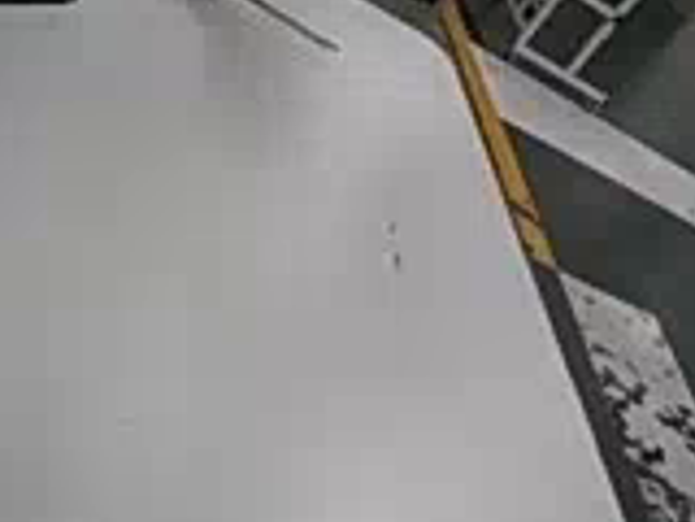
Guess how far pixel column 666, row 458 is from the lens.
The distance between the lens and pixel column 666, row 458 is 86.0 in.
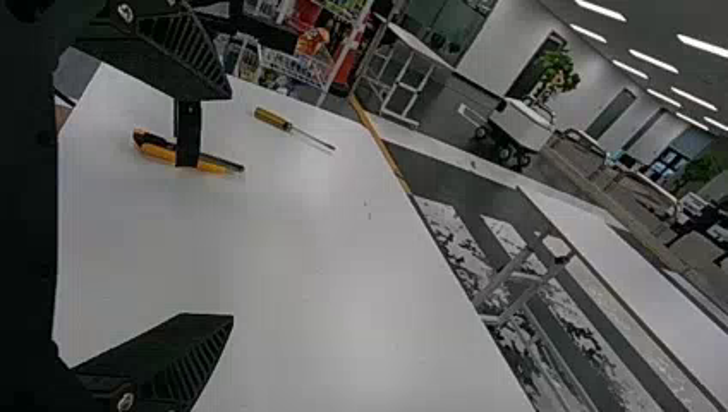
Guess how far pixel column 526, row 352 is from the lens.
The distance between the lens and pixel column 526, row 352 is 74.3 in.
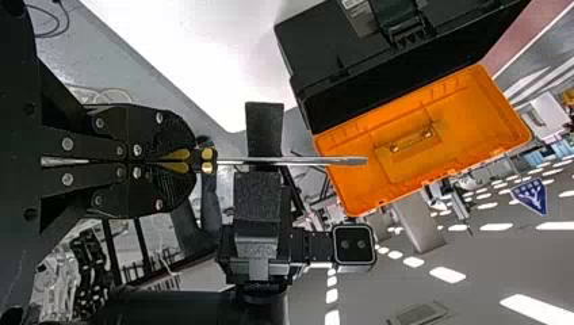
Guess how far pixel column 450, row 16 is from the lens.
The distance between the lens and pixel column 450, row 16 is 15.9 in.
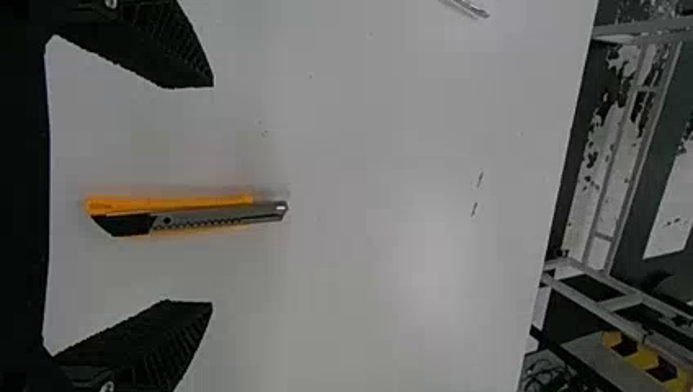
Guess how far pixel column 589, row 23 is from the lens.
The distance between the lens and pixel column 589, row 23 is 15.9 in.
